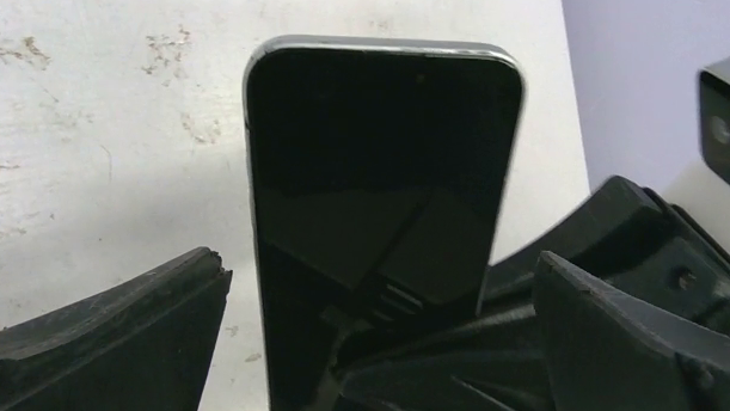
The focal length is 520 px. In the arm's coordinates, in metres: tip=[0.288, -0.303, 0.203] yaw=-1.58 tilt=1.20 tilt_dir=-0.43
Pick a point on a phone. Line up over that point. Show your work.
Phone: pixel (382, 116)
Where the gripper would land: (374, 259)
Error right in the image: about -0.020 m
Error up in the image: about 0.034 m
Image right, in the arm's axes = (cos(yaw), sin(yaw)) = (cos(-1.58), sin(-1.58)) = (-0.009, -1.000)
Image up, in the arm's axes = (-sin(yaw), cos(yaw)) = (1.000, -0.009)
Move = error right * image right + error up * image up = -0.020 * (-0.009, -1.000) + 0.034 * (1.000, -0.009) = (0.034, 0.020) m
New position = tip + move = (0.288, -0.303) + (0.034, 0.020) = (0.322, -0.283) m
Length of the move = sqrt(0.034^2 + 0.020^2) = 0.039 m
Lined up before moving (within 0.02 m)? 0.039 >= 0.02, so no
